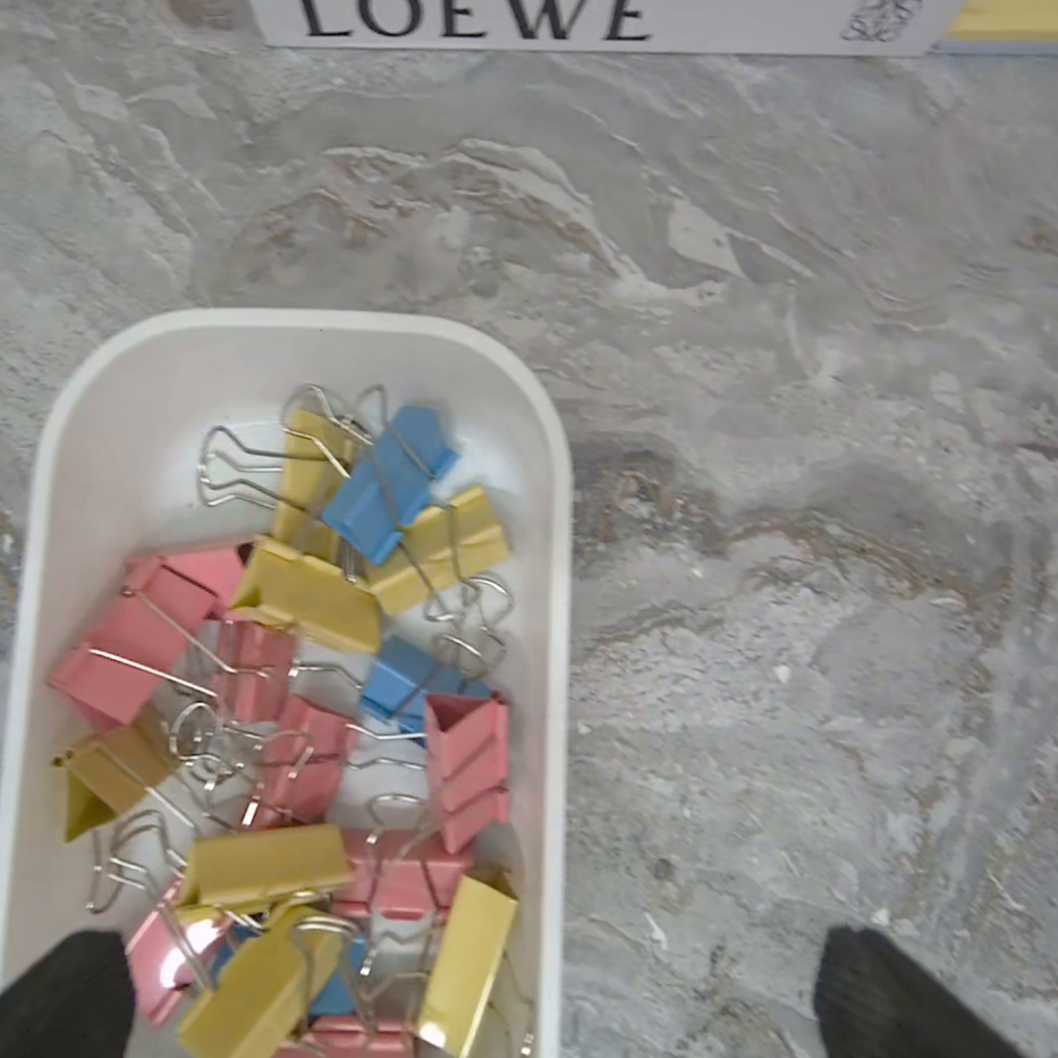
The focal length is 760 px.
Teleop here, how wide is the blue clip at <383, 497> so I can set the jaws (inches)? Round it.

1 in

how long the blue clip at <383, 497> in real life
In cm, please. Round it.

5 cm

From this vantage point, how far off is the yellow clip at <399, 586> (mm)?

276 mm

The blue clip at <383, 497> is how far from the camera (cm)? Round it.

28 cm

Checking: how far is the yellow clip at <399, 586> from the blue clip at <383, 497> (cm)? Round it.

3 cm

